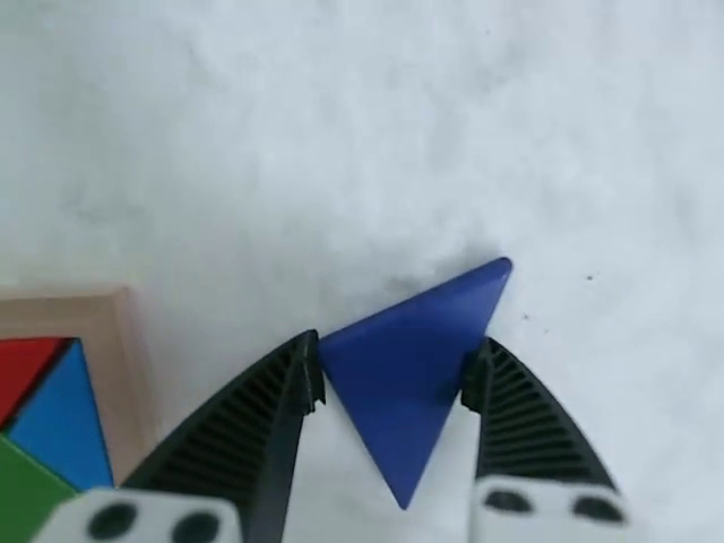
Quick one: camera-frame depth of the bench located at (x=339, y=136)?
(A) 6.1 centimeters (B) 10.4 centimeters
(B) 10.4 centimeters
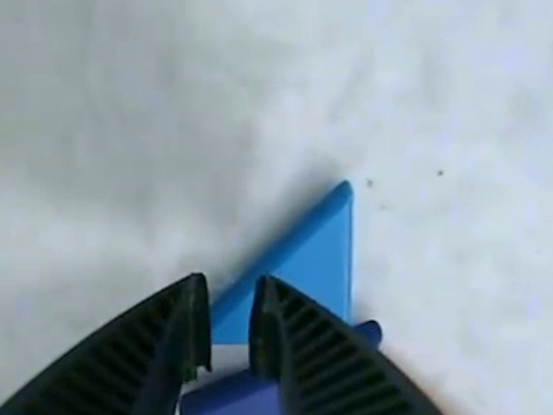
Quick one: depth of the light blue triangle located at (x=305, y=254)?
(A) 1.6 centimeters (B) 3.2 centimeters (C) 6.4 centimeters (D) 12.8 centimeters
(D) 12.8 centimeters
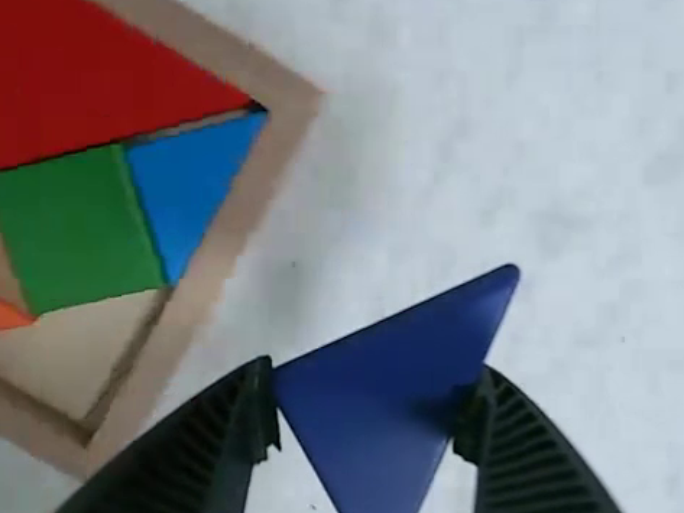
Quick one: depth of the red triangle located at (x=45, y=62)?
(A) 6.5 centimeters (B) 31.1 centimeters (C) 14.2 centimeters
(C) 14.2 centimeters
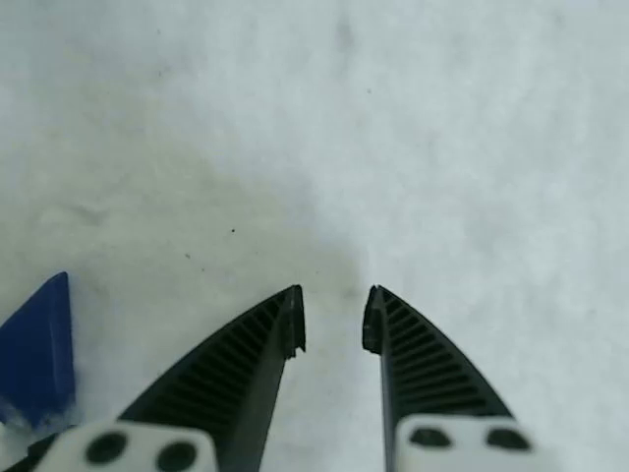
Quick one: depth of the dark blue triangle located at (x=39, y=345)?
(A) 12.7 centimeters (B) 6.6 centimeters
(A) 12.7 centimeters
